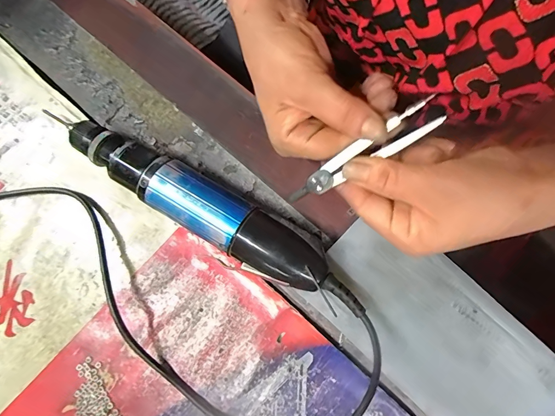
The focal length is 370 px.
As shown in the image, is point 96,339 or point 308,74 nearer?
point 308,74

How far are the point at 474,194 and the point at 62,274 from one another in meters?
0.296

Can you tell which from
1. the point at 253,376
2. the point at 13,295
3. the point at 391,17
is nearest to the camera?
the point at 391,17

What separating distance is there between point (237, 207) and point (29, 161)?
18.1 cm

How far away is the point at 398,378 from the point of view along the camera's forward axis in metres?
0.257

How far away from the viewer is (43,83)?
1.054 feet

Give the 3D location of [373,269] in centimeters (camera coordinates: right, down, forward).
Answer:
(7.2, 4.6, 27.0)

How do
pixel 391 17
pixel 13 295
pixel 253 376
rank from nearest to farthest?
pixel 391 17
pixel 253 376
pixel 13 295

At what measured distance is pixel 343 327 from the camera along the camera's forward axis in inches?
10.51

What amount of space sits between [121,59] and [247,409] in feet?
0.963

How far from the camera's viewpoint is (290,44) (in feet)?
0.733

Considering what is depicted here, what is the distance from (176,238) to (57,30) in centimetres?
20.8

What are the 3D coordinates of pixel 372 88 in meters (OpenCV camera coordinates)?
(0.064, -0.080, 0.244)

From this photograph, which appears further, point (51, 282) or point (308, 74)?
point (51, 282)

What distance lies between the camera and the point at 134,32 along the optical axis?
32.7cm

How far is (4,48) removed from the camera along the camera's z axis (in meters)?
0.329

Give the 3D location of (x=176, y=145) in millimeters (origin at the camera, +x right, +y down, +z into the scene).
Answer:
(-81, -50, 308)

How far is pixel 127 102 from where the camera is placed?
0.320 meters

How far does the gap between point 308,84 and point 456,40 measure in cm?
8.3

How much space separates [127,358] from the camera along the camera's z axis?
283mm

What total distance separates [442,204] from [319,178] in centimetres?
7.9

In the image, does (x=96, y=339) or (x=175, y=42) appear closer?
(x=96, y=339)

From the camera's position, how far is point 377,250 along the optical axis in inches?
10.72
